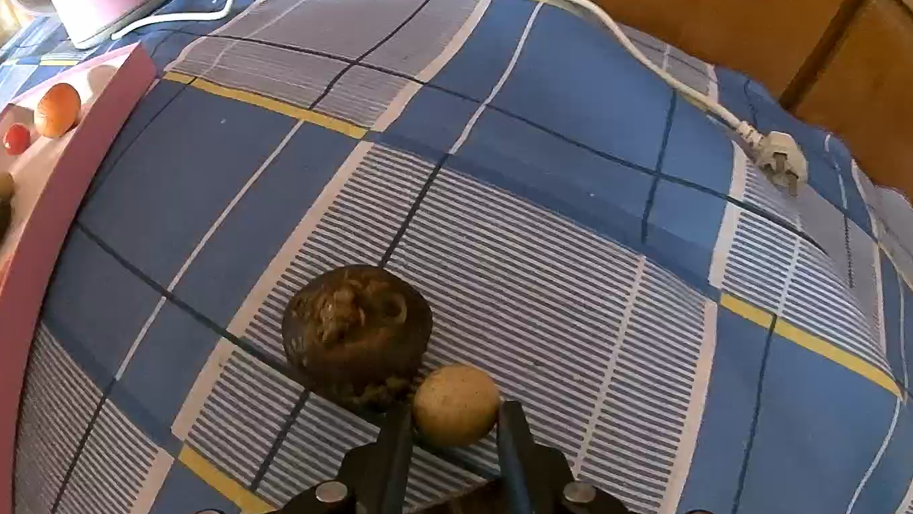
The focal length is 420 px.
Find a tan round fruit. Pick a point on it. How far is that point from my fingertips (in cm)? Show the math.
Where the fingertips would meet: at (456, 416), depth ≈ 12.9 cm
Tan round fruit: at (456, 402), depth ≈ 11.6 cm
Ahead = object depth - fingertip depth = 11.6 - 12.9 = -1.3 cm
Right of the fingertips ≈ 0.0 cm
Down from the fingertips ≈ -0.8 cm
Distance = √(ahead² + right² + down²) = √((-1.3)² + 0.0² + (-0.8)²) = 1.5 cm
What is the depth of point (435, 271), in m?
0.156
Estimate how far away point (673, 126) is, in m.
0.173
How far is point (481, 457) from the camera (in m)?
0.130
